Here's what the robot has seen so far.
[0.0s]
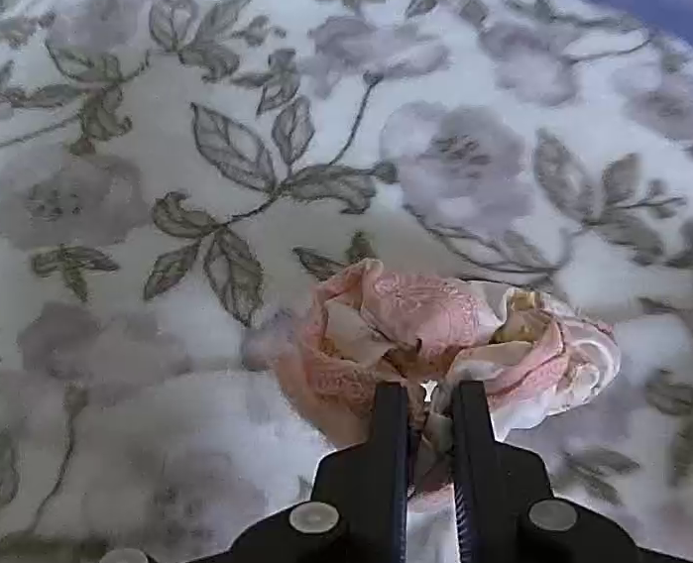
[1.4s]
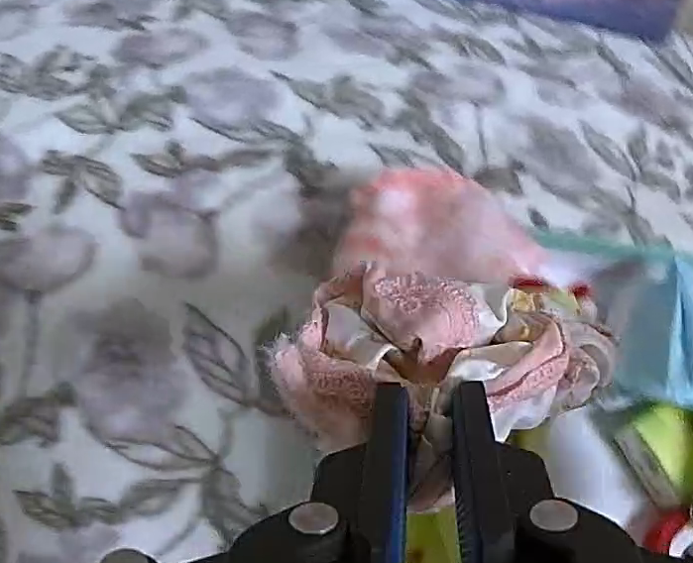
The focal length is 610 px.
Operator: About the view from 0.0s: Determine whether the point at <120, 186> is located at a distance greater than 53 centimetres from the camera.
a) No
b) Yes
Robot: a
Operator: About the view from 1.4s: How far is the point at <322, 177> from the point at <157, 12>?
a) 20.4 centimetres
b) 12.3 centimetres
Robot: a
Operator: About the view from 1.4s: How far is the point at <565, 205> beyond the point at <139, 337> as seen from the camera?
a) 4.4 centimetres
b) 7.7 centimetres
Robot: b
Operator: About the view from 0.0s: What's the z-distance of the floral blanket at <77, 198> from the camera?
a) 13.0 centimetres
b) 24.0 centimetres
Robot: b
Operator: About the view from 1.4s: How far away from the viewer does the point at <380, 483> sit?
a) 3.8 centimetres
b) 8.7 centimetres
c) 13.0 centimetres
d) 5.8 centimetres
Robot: b
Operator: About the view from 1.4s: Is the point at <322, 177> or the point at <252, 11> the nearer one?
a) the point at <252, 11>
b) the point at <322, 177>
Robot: b
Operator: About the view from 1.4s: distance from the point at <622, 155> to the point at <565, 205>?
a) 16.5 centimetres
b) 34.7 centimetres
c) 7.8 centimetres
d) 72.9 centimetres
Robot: c
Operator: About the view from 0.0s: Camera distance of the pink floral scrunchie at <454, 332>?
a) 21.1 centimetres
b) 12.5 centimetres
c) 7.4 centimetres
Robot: b
